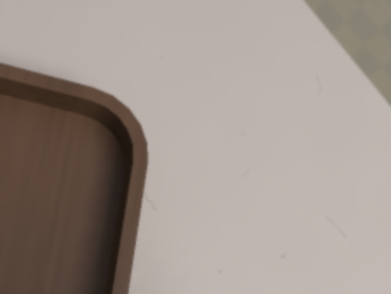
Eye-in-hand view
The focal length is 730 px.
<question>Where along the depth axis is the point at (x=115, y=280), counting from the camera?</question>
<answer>20.3 cm</answer>
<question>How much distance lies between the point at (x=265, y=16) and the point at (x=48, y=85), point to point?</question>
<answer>9.4 cm</answer>
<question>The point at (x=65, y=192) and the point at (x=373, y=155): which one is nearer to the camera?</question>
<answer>the point at (x=65, y=192)</answer>
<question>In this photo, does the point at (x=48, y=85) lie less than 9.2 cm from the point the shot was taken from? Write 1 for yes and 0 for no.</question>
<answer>0</answer>
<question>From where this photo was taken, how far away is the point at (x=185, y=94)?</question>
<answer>24.9 cm</answer>
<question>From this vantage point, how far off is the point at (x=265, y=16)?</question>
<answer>27.3 cm</answer>
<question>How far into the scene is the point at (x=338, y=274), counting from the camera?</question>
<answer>24.4 cm</answer>
